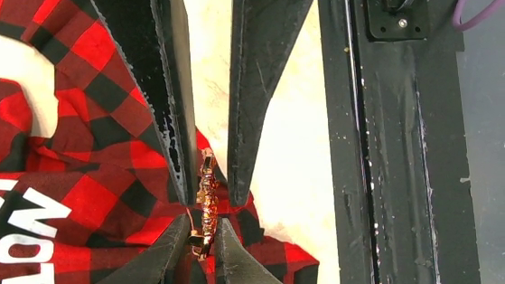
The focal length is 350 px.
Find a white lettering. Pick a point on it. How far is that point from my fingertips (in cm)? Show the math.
Where the fingertips would meet: at (202, 224), depth ~ 14.8 cm
White lettering: at (23, 218), depth ~ 27.0 cm
Ahead = object depth - fingertip depth = 27.0 - 14.8 = 12.2 cm
Right of the fingertips ~ -14.5 cm
Down from the fingertips ~ 1.6 cm
Total distance = sqrt(ahead**2 + right**2 + down**2) = sqrt(12.2**2 + (-14.5)**2 + 1.6**2) = 19.0 cm
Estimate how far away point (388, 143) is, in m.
0.379
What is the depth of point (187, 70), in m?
0.103
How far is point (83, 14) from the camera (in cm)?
35.6
